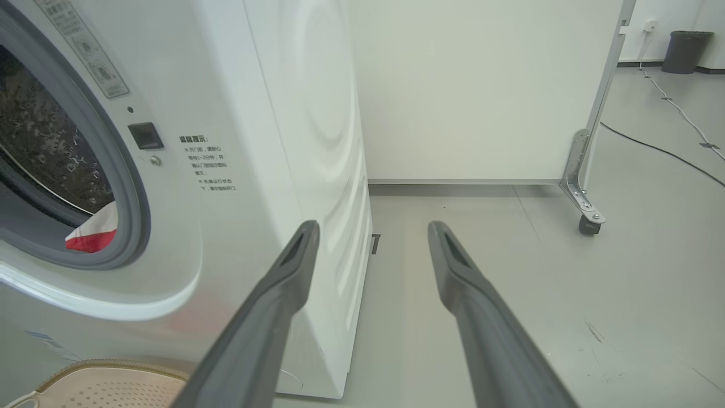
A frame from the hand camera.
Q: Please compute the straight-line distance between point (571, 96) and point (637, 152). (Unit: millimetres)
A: about 718 mm
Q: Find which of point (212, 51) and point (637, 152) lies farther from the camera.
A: point (637, 152)
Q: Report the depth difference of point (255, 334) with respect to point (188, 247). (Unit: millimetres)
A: about -229 mm
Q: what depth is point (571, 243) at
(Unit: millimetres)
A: about 720 mm
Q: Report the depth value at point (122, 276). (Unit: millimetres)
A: about 350 mm
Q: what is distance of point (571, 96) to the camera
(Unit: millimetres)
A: about 690 mm
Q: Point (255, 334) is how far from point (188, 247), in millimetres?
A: about 278 mm
